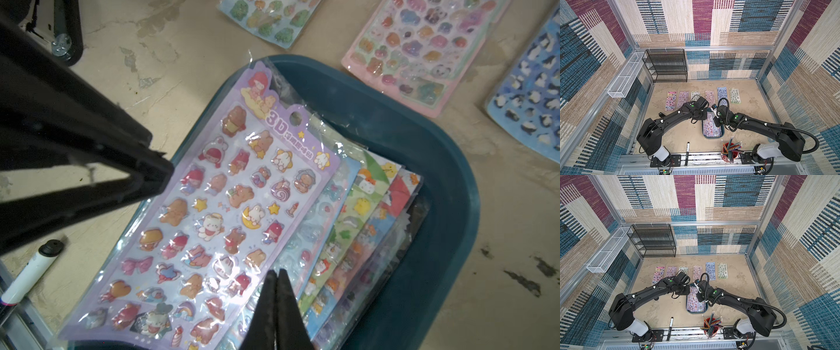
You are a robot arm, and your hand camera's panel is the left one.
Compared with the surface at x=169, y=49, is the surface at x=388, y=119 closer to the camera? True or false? true
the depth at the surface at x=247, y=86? 129 mm
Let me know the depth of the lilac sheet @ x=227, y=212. 143 mm
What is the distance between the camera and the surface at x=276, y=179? 148 mm
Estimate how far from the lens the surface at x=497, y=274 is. 150 mm
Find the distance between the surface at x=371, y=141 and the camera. 160 mm
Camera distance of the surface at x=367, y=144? 164 mm
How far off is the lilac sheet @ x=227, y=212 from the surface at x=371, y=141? 125 mm
